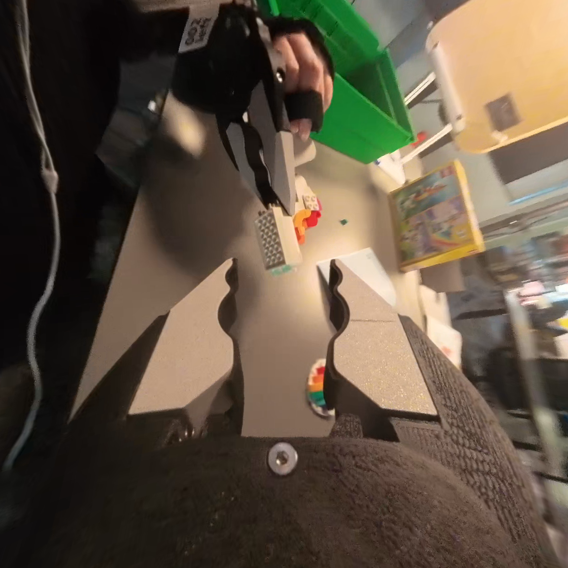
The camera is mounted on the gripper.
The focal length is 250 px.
> Need the farther of the spot at 430,1 and the spot at 536,135 from the camera.
spot at 536,135
> Please report the distance between the lens and the spot at 29,38. In mm, please. Leave out the unit.
128
> If you measured straight from the spot at 26,199 to the spot at 205,46 with a ruler, what would you get? In mm, please. Leave out the unit.
189
> Camera distance of the spot at 15,217? In mm, please. Leave out the unit.
154
> What depth would a depth sensor at the camera report for the spot at 205,46? In mm, please. Leave out the unit.
219
> From the camera, how far is the spot at 104,327? In mm, please. Leave out the unit.
180
